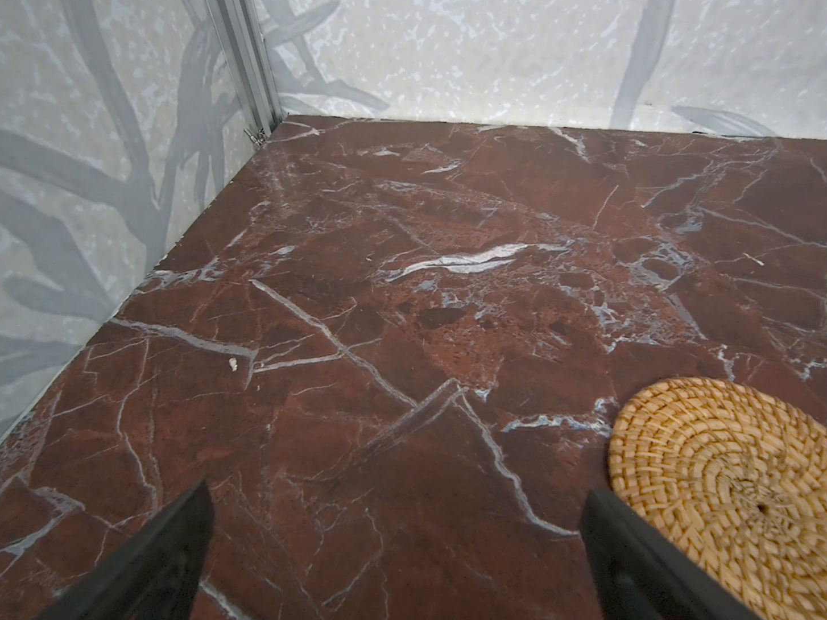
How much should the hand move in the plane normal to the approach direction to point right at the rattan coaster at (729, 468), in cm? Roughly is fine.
14 right / 5 down

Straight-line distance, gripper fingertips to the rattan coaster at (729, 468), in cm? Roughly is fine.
16

